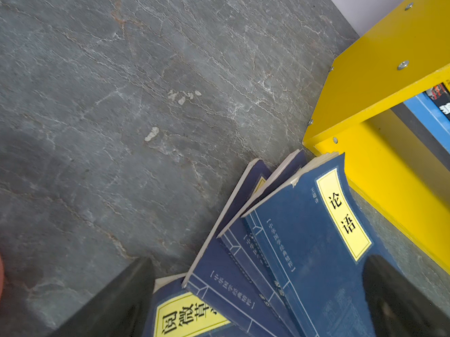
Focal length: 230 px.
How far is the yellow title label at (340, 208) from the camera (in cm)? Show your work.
Physical size: about 9.2 cm
Edge pixels: (325, 174), (362, 254)
Apparent size = sqrt((362 - 325)^2 + (254 - 174)^2) = 88 px
Distance = focal length * physical size / apparent size = 230 * 9.2 / 88 = 24.0 cm
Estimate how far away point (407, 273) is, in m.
0.341
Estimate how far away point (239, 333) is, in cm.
19.1
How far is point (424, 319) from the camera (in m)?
0.062
